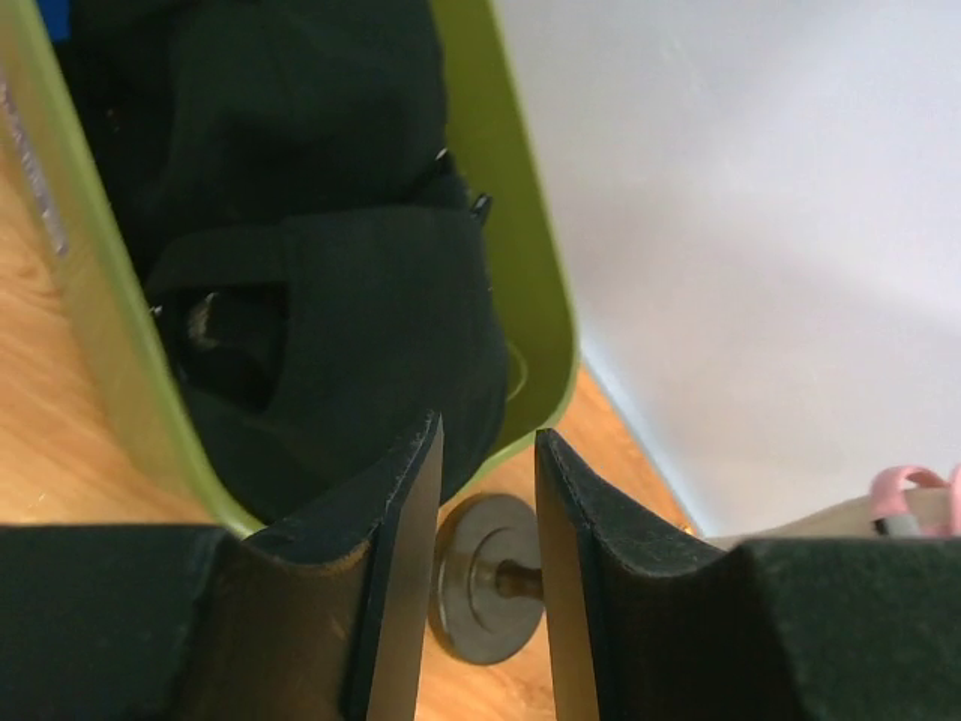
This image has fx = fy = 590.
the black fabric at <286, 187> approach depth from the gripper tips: 4 inches
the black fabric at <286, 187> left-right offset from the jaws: Left by 3 inches
